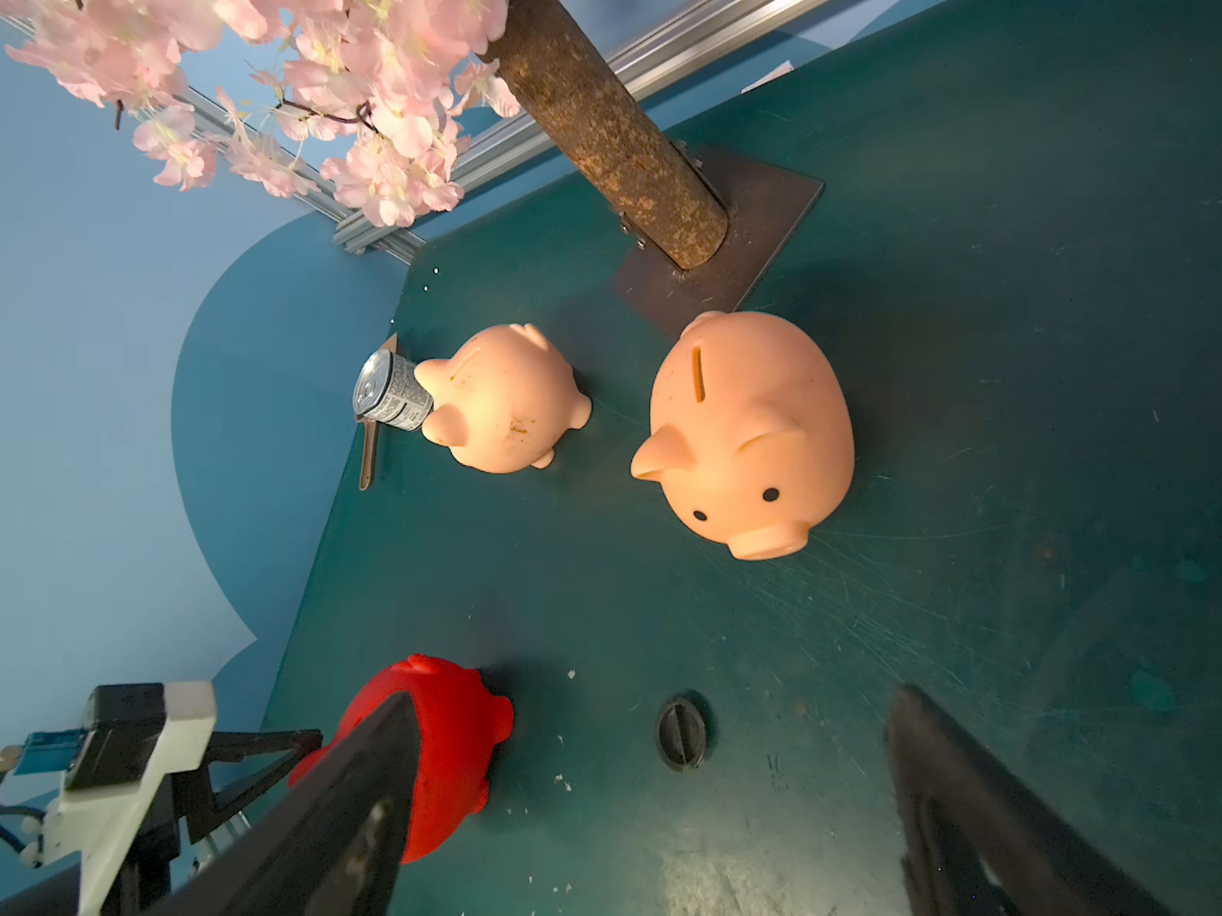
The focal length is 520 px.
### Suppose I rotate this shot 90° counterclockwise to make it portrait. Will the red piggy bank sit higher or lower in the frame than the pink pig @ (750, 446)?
lower

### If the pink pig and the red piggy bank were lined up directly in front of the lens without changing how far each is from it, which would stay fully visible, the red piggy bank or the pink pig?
the pink pig

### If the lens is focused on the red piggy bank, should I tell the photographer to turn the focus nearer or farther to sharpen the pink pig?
nearer

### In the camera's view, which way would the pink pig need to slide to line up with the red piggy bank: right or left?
left

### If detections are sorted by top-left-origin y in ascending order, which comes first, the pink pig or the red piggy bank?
the pink pig

